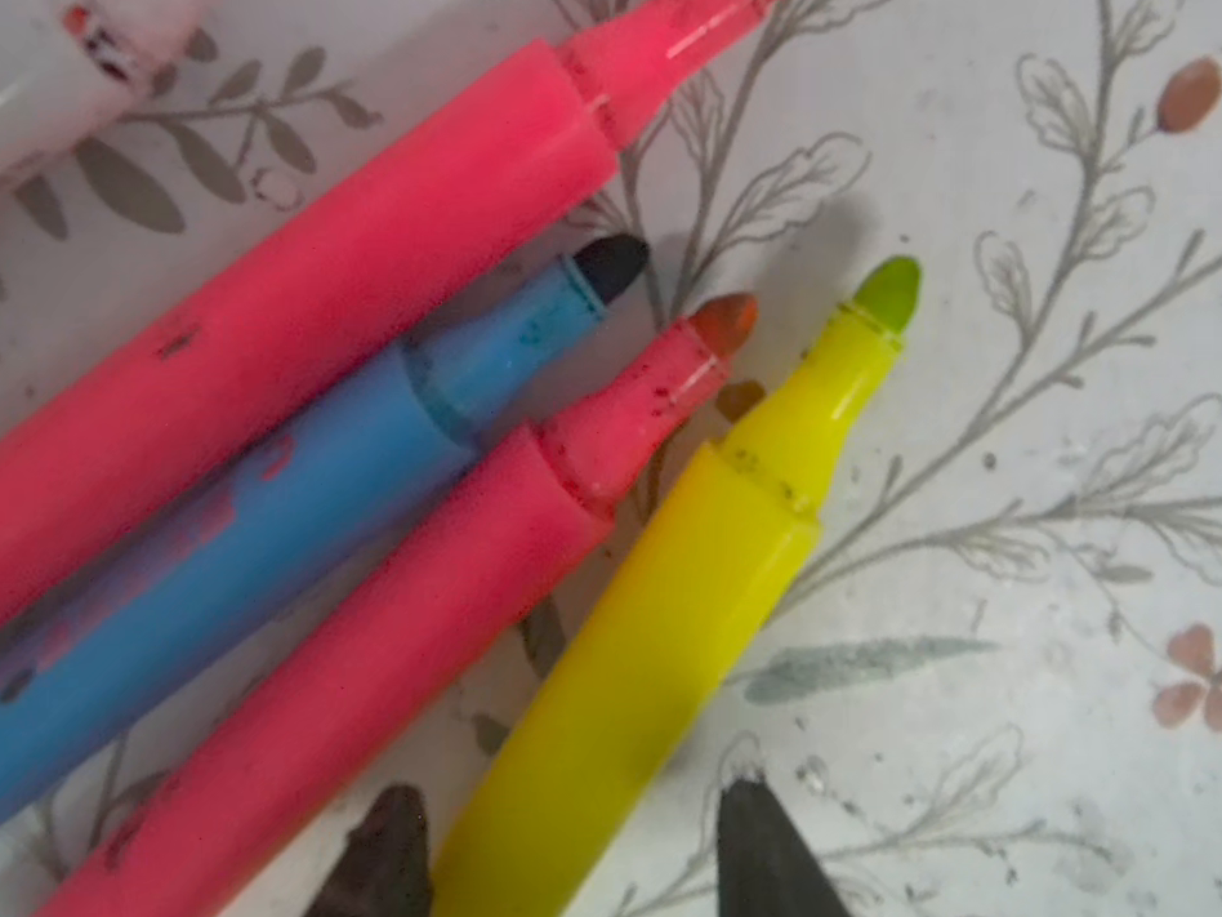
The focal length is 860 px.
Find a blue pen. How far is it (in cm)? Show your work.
Pixel: (386, 440)
Endpoints: (157, 525), (243, 639)
Apparent size = √((243 − 157)² + (639 − 525)²) = 143 px
Physical size ≈ 1.5 cm
Depth = focal length × physical size ÷ apparent size = 860 × 1.5 ÷ 143 = 9.0 cm
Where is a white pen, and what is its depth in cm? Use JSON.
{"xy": [25, 65], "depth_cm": 7.9}
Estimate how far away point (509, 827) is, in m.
0.093
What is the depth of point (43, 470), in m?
0.087
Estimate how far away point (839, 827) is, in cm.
10.9
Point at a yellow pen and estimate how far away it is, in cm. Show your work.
Pixel: (719, 553)
Endpoints: (579, 632), (699, 710)
Apparent size = √((699 − 579)² + (710 − 632)²) = 143 px
Physical size ≈ 1.5 cm
Depth = focal length × physical size ÷ apparent size = 860 × 1.5 ÷ 143 = 9.0 cm
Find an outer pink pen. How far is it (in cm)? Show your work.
Pixel: (522, 521)
Endpoints: (315, 633), (406, 726)
Apparent size = √((406 − 315)² + (726 − 633)²) = 130 px
Physical size ≈ 1.4 cm
Depth = focal length × physical size ÷ apparent size = 860 × 1.4 ÷ 130 = 9.3 cm
